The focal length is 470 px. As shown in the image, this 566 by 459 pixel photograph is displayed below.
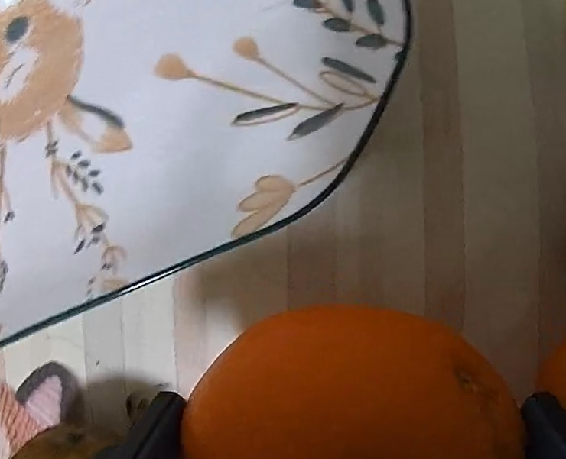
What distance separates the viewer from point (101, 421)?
12.8cm

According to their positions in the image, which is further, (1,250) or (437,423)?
(1,250)

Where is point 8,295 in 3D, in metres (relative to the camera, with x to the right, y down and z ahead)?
(-0.087, 0.018, 0.129)

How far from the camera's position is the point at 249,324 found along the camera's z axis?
122 mm

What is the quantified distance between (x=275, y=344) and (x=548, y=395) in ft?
0.209

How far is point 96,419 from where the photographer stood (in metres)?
0.129

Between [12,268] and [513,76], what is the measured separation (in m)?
0.161

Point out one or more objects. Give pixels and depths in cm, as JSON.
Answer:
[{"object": "white floral plate", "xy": [104, 92], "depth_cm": 12.8}, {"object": "large orange", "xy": [352, 447], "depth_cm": 7.8}]

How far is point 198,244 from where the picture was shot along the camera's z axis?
0.121m

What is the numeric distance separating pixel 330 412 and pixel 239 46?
0.315 feet

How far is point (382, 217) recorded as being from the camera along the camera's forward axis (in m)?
0.121

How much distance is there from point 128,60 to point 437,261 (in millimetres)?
105

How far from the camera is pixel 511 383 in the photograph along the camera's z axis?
11.3 centimetres

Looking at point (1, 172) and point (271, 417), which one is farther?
point (1, 172)

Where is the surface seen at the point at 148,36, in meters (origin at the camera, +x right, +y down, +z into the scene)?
(-0.041, -0.057, 0.127)

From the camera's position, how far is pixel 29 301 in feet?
0.418

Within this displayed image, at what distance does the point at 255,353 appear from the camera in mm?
96
